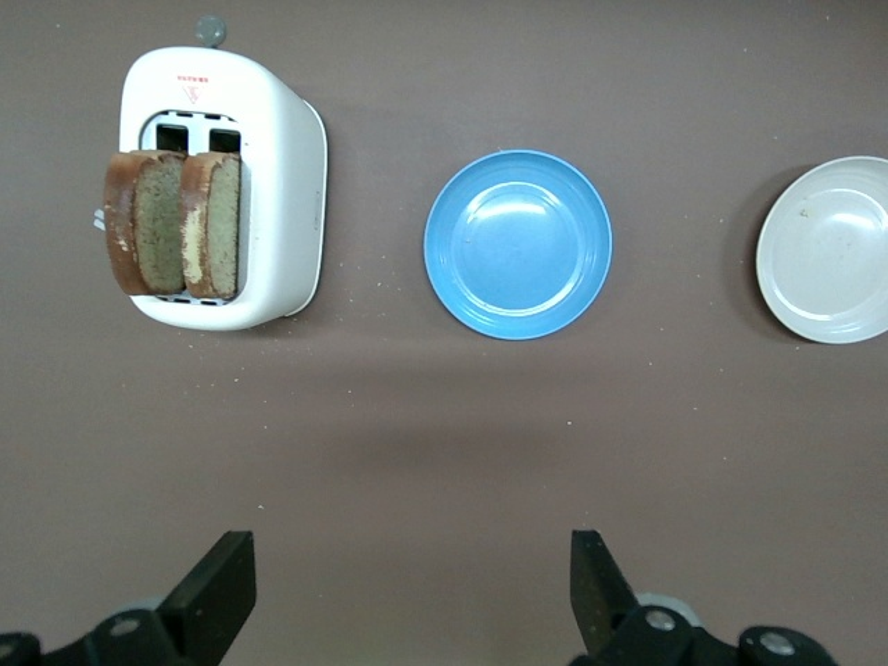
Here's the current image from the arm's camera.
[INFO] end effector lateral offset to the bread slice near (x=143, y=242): 20.3 cm to the left.
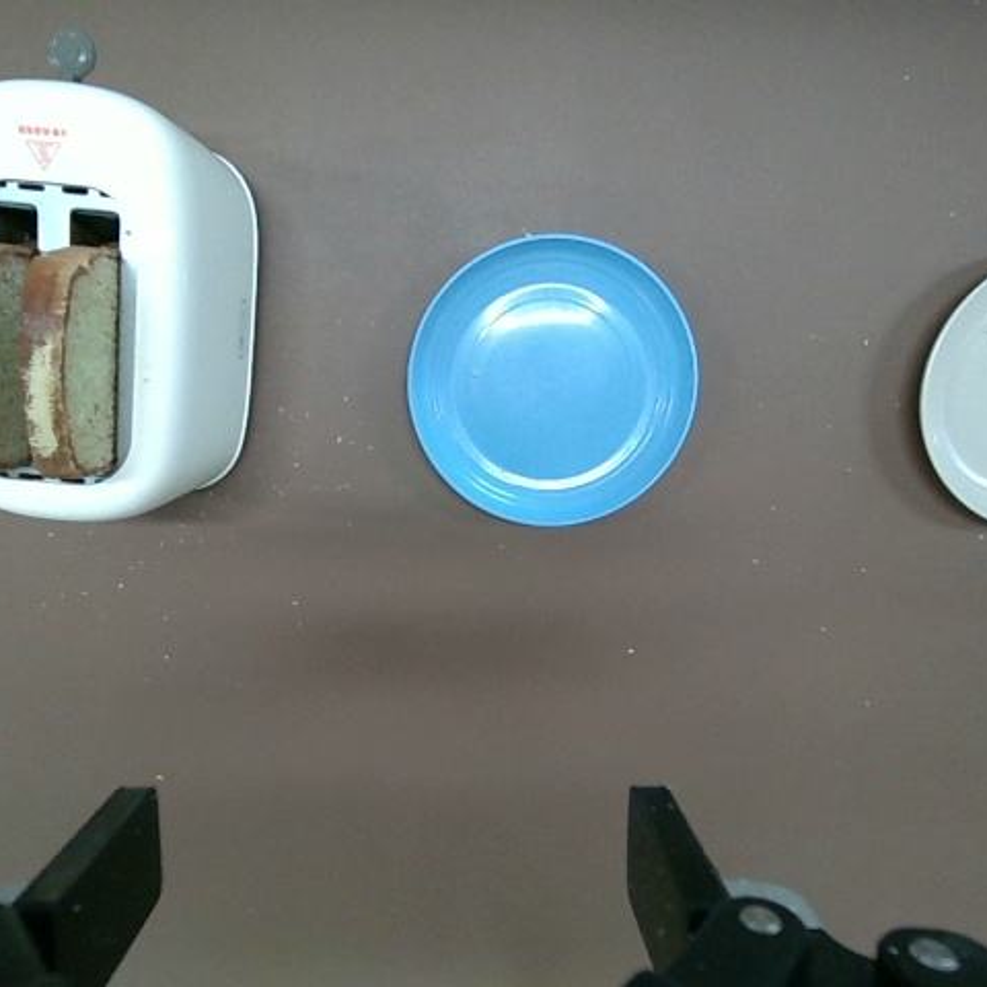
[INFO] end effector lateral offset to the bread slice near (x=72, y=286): 15.1 cm to the left.
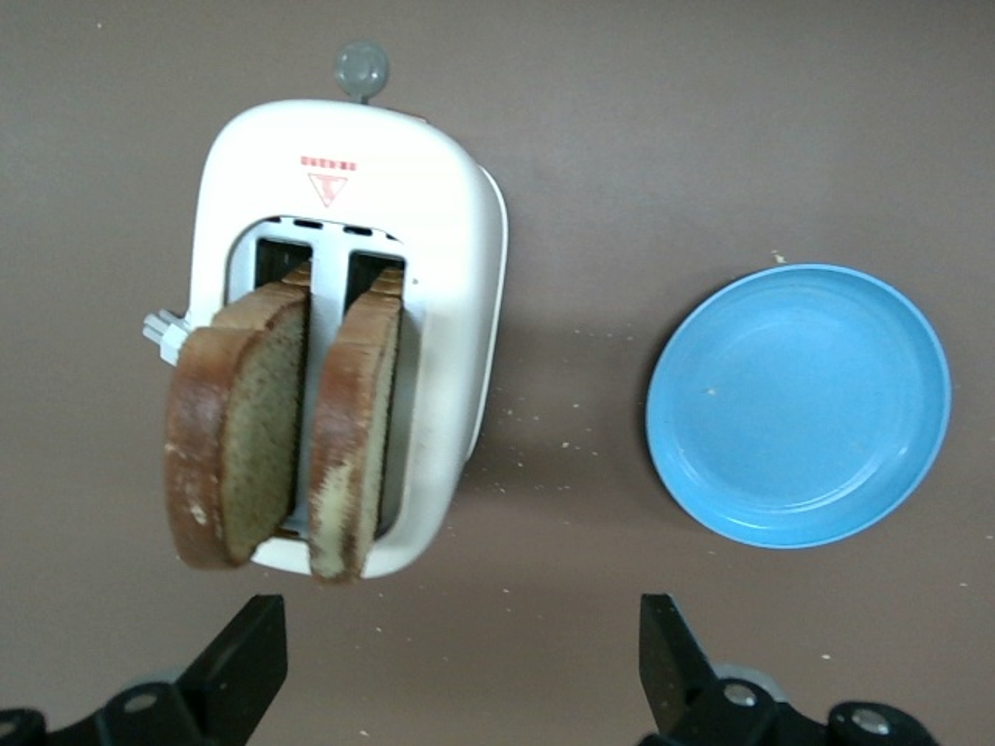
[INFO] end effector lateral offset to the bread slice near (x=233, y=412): 8.3 cm to the left.
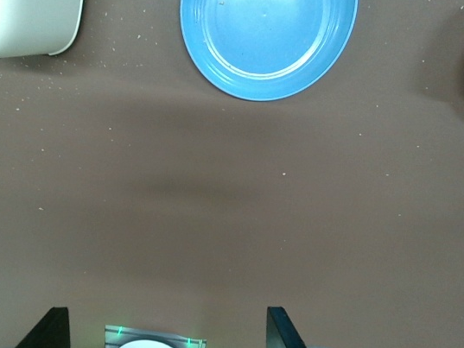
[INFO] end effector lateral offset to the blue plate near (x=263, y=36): 9.8 cm to the right.
